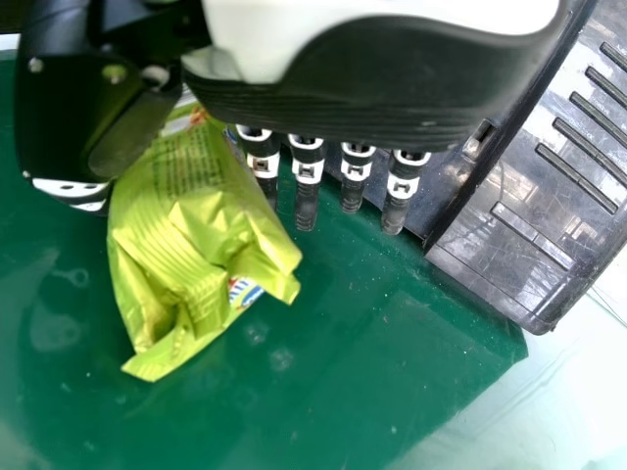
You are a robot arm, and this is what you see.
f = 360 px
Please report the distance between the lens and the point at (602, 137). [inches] Roughly 6.2 in from the viewpoint.
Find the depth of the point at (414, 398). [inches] Its depth is about 4.9 in.
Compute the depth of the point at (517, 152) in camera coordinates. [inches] It's roughly 7.0 in from the lens.
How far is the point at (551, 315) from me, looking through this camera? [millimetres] The depth is 187 mm.
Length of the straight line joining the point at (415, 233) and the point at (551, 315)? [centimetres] roughly 10.4 cm
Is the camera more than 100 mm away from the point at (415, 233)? yes
